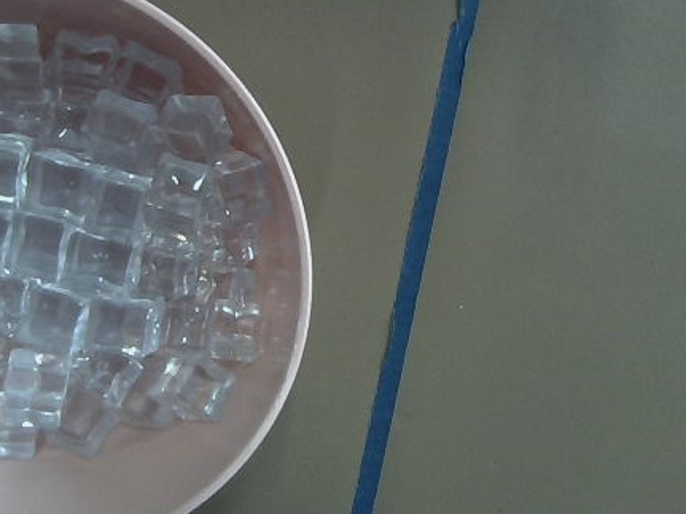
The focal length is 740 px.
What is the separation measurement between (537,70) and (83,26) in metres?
0.19

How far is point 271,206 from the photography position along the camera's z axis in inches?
11.28

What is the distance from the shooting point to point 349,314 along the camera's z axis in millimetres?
343

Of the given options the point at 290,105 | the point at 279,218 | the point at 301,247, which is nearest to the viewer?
the point at 301,247

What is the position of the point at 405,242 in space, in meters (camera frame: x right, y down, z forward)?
(0.028, -0.007, 0.336)

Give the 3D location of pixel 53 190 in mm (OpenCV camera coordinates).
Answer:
(-110, -26, 280)

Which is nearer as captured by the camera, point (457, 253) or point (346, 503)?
point (457, 253)

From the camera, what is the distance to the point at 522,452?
0.36m

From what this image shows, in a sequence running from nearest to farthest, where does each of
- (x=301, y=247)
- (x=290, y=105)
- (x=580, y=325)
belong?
(x=301, y=247) → (x=290, y=105) → (x=580, y=325)

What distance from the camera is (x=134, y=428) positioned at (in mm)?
307

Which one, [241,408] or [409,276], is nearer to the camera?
[241,408]

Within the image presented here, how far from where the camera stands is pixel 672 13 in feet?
1.03

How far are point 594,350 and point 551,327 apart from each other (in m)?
0.02

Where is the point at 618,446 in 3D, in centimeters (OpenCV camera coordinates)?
(13.2, 9.0, 35.7)

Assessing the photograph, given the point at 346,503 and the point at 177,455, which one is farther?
the point at 346,503

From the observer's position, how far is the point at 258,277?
299 mm

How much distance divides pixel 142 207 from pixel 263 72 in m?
0.09

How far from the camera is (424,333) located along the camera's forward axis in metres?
0.34

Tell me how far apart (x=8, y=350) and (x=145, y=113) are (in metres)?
0.11

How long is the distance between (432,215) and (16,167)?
0.17m

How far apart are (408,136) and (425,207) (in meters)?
0.03

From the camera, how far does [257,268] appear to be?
0.977 feet

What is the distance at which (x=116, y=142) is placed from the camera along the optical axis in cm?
27.8
